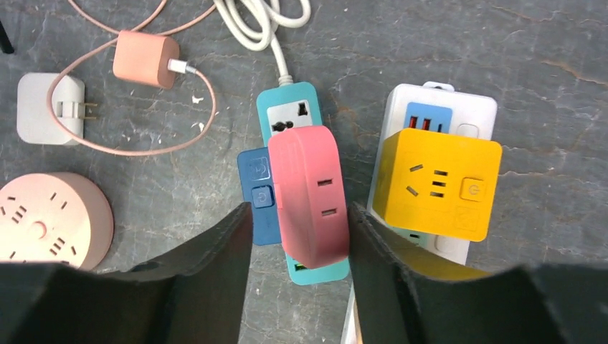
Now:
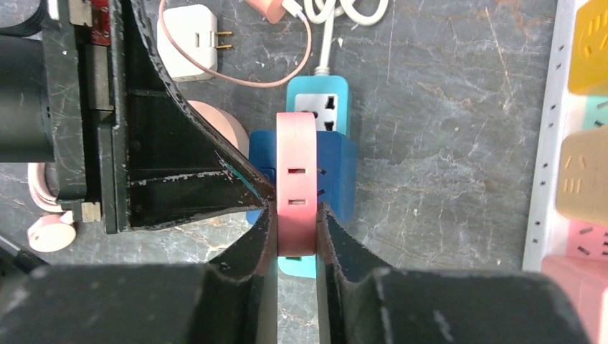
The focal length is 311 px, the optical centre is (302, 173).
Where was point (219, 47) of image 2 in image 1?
[84, 117]
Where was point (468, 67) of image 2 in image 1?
hidden
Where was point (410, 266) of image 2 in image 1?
[250, 339]
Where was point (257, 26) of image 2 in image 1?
[125, 100]
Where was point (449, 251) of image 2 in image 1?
[283, 327]
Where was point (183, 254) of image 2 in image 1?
hidden
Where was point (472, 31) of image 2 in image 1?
hidden
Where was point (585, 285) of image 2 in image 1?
out of view
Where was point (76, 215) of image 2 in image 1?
out of view
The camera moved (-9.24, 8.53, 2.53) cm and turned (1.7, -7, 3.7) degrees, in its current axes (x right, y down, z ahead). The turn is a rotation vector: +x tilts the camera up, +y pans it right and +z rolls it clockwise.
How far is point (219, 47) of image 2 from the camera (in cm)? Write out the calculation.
In image 1: (84, 117)
Lens distortion: small
Corrected for the turn = (84, 117) rotated by (-1.7, 7, -3.7) degrees = (135, 142)
Shift in y = 142 - 47 = 95 px
Pixels from centre = 142 - 173 = -31 px
Depth = (focal length * move down - pixels from centre * move ahead) / shift = (311 * 8.53 - (-31) * 2.53) / 95 = (2652.83 - (-78.43)) / 95 = 2731.26 / 95 = 28.8 cm
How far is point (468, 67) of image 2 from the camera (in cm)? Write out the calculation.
In image 1: hidden, so can't triangulate
Estimated depth ≈ 24.6 cm
